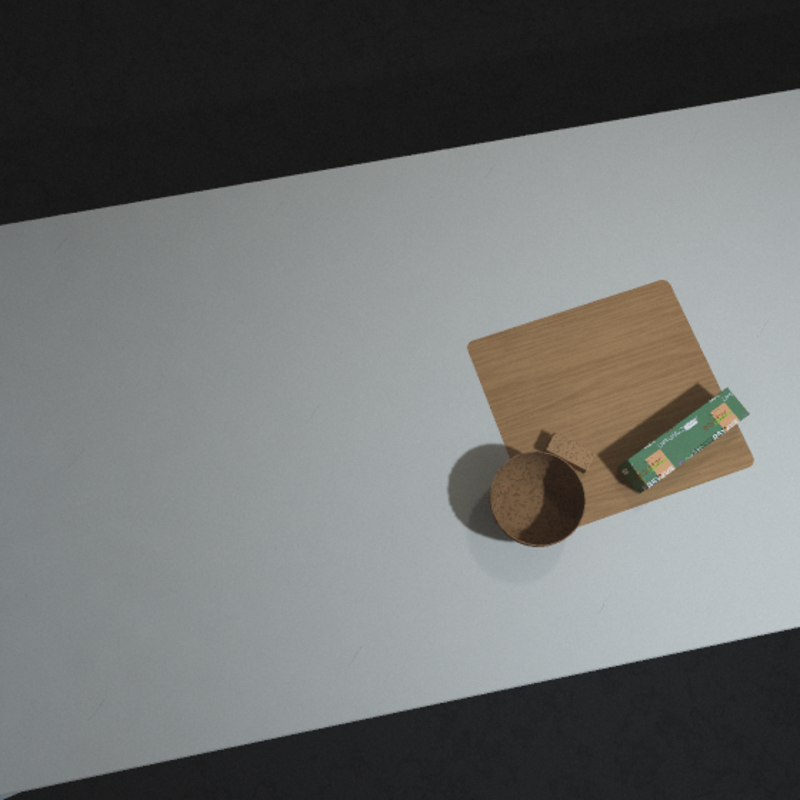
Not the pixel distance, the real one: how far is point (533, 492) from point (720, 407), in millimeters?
237

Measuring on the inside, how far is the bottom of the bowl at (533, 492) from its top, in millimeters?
51

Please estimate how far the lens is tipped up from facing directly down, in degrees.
17

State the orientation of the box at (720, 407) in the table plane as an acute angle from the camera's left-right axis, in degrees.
35

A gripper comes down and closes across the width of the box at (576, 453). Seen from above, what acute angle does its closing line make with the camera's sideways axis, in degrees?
62

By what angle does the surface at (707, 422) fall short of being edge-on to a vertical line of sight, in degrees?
90

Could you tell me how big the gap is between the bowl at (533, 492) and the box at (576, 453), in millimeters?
17

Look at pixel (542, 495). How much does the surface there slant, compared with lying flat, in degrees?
0

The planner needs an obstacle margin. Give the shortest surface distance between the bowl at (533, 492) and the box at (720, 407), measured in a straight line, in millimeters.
63

